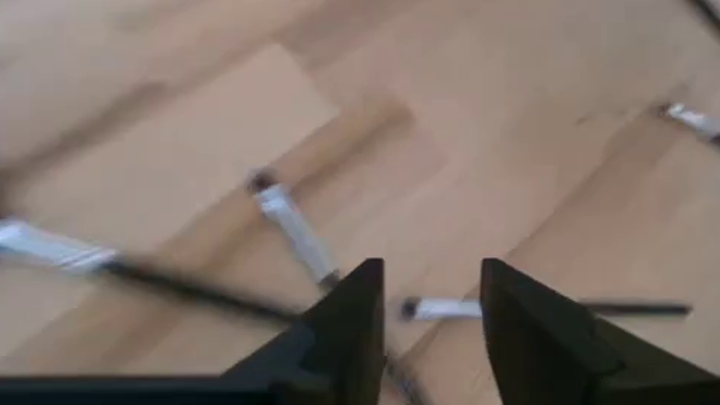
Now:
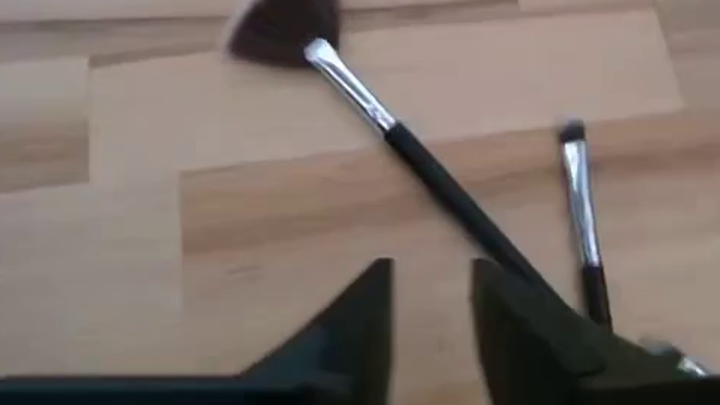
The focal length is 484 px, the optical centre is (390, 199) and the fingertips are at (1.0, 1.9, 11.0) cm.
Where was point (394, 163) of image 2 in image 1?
[127, 290]
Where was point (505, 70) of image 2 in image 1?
[180, 155]
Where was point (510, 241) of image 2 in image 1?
[259, 293]
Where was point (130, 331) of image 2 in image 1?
out of view
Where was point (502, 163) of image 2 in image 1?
[218, 235]
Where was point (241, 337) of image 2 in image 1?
out of view
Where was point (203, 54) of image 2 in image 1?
out of view
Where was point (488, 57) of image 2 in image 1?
[160, 150]
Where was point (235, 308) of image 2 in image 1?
out of view
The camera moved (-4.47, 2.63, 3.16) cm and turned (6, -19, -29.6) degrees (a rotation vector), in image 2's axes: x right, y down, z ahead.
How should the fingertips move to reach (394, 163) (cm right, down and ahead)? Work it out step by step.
In image 1: (127, 290)
Lens distortion: small
Corrected for the turn = (127, 290) rotated by (-6, 19, 29.6) degrees = (280, 238)
Disparity in x = 280 - 394 = -114 px
Pixels from centre = 280 - 390 = -110 px
Depth = (focal length × move right - pixels from centre × move ahead) / disparity = (484 × (-4.47) - (-110) × 3.16) / (-114) = (-2163.48 - (-347.6)) / (-114) = -1815.88 / (-114) = 15.9 cm
Right of the camera = (x - centre x) × depth / focal length = (394 - 390) × 15.9 / 484 = 0.1 cm
Down from the camera = (y - centre y) × depth / focal length = (163 - 199) × 15.9 / 484 = -1.2 cm
Offset = (right, down, depth) - fingertips = (0.1, -1.2, 15.9) - (1.0, 1.9, 11.0) = (-0.9, -3.1, 4.9) cm
Between the fingers? no
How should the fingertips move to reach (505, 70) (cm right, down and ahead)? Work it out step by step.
In image 1: (180, 155)
Lens distortion: small
Corrected for the turn = (180, 155) rotated by (-6, 19, 29.6) degrees = (379, 154)
Disparity in x = 379 - 505 = -126 px
Pixels from centre = 379 - 390 = -11 px
Depth = (focal length × move right - pixels from centre × move ahead) / disparity = (484 × (-4.47) - (-11) × 3.16) / (-126) = (-2163.48 - (-34.76)) / (-126) = -2128.72 / (-126) = 16.9 cm
Right of the camera = (x - centre x) × depth / focal length = (505 - 390) × 16.9 / 484 = 4.0 cm
Down from the camera = (y - centre y) × depth / focal length = (70 - 199) × 16.9 / 484 = -4.5 cm
Offset = (right, down, depth) - fingertips = (4.0, -4.5, 16.9) - (1.0, 1.9, 11.0) = (3.0, -6.4, 5.9) cm
Between the fingers? no
